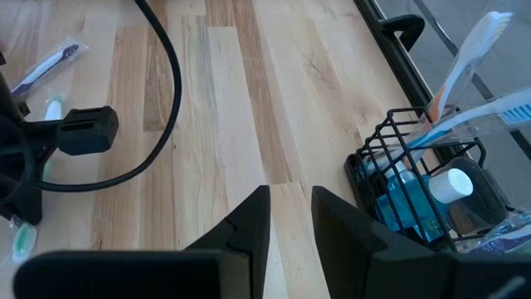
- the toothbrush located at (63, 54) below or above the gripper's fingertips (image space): above
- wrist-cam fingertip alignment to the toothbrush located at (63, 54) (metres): 0.272 to the left, 0.051 up
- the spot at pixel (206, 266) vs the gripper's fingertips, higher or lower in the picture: lower
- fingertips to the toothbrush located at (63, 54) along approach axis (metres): 0.270
